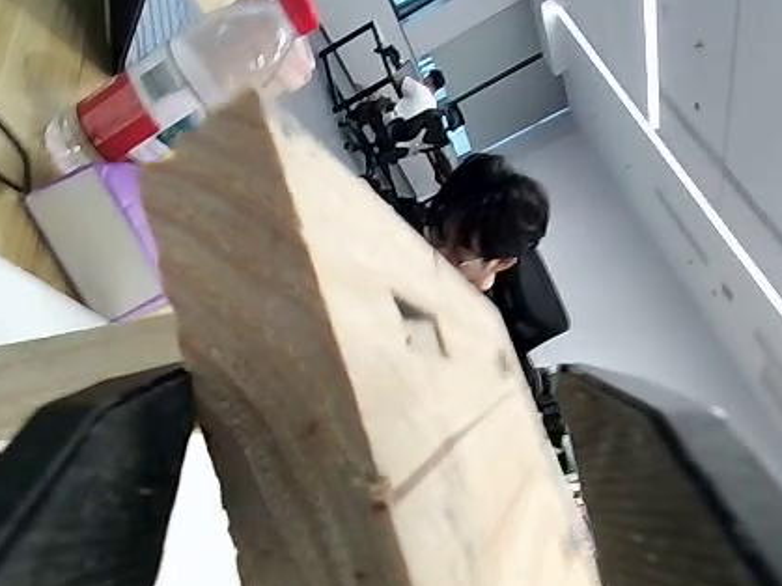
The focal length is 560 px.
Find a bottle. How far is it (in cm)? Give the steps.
Pixel: (226, 56)
Edge pixels: (60, 169), (310, 2)
Apparent size = sqrt((310 - 60)^2 + (169 - 2)^2) = 301 px
Physical size: about 22.2 cm
Depth = focal length * physical size / apparent size = 560 * 22.2 / 301 = 41.3 cm
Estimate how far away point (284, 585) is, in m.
0.081
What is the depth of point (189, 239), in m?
0.092
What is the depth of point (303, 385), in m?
0.082
